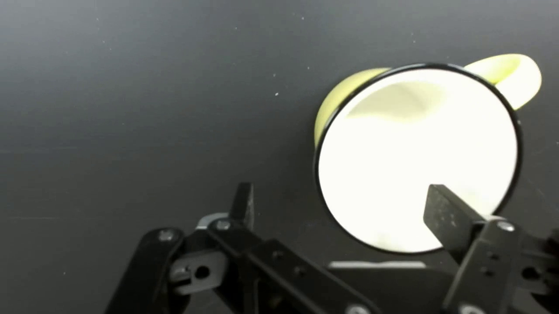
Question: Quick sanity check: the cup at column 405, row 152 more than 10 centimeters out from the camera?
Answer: Yes.

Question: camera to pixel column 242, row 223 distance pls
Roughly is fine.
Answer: About 12 centimeters.

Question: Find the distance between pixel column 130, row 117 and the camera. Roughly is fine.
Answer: About 23 centimeters.

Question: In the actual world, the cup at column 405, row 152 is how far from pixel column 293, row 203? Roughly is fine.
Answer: About 9 centimeters.

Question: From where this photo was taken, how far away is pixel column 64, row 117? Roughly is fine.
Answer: About 23 centimeters.

